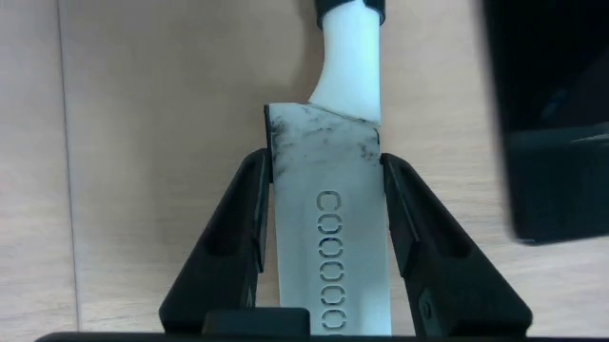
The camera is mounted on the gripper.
Prompt: Estimate the camera's range to the spot at (x=27, y=83).
(1) 13.2 centimetres (2) 28.3 centimetres
Response: (1) 13.2 centimetres

Prompt: Depth of the spot at (x=343, y=254) from the viewer?
(1) 26.2 centimetres (2) 12.6 centimetres (3) 54.2 centimetres
Response: (2) 12.6 centimetres

Prompt: Distance between the spot at (x=460, y=135) and the spot at (x=299, y=149) please
(1) 16.6 centimetres (2) 7.9 centimetres
Response: (2) 7.9 centimetres

Prompt: Work out how far the spot at (x=70, y=167) is from the spot at (x=343, y=254).
(1) 11.8 centimetres (2) 5.8 centimetres
Response: (1) 11.8 centimetres

Prompt: What is the depth value of the spot at (x=299, y=149)?
(1) 27.9 centimetres (2) 12.9 centimetres
Response: (2) 12.9 centimetres

